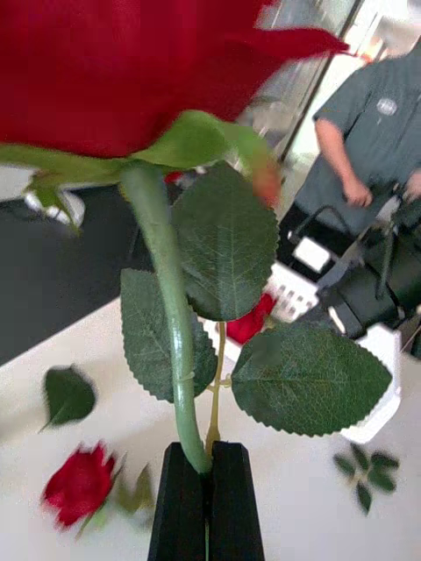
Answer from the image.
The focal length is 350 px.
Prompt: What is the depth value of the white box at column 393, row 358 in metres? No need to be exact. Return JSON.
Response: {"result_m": 0.70}

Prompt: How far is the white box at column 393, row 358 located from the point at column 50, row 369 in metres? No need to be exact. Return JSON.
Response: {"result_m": 0.64}

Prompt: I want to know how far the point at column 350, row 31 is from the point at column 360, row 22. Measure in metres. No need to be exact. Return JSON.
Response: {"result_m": 0.12}

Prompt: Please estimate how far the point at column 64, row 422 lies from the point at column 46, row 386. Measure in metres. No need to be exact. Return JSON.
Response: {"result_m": 0.06}

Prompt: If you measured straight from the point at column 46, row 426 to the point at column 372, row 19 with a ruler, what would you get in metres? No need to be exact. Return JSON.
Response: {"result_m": 5.15}

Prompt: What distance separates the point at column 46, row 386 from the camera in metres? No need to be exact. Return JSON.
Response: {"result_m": 0.47}

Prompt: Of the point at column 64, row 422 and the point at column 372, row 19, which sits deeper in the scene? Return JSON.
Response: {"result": "point at column 372, row 19"}

